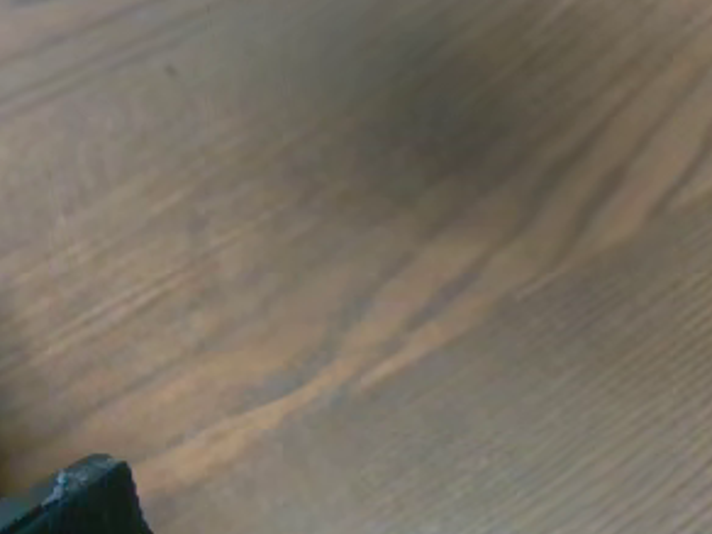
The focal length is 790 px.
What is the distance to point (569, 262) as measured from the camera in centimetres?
32.7

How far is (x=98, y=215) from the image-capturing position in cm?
37.7

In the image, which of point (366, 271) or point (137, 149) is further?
point (137, 149)

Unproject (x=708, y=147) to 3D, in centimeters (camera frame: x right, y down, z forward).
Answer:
(15.5, -5.3, 32.8)

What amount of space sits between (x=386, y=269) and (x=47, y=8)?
0.217m

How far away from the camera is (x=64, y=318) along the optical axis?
0.366 m

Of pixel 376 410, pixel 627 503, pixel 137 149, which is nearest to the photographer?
pixel 627 503

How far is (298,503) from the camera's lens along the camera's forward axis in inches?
12.75

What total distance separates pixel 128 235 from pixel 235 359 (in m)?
0.076

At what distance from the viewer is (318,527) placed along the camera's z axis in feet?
1.050

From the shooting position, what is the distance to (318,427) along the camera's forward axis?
1.084 ft

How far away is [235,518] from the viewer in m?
0.328

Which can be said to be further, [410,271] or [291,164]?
[291,164]

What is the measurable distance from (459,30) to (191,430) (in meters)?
0.212

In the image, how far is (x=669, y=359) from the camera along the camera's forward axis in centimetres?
30.7

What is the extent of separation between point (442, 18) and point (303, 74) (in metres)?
0.070

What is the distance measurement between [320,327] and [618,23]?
7.69 inches

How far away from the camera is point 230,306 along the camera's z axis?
1.157ft

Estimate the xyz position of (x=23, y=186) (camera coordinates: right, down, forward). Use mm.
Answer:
(-146, -37, 389)

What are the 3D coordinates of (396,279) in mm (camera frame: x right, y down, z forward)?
(18, 5, 341)

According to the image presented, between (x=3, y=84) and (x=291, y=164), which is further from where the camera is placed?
(x=3, y=84)

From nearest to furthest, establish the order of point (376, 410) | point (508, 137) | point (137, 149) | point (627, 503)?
point (627, 503) → point (376, 410) → point (508, 137) → point (137, 149)

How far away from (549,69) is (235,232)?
0.522ft
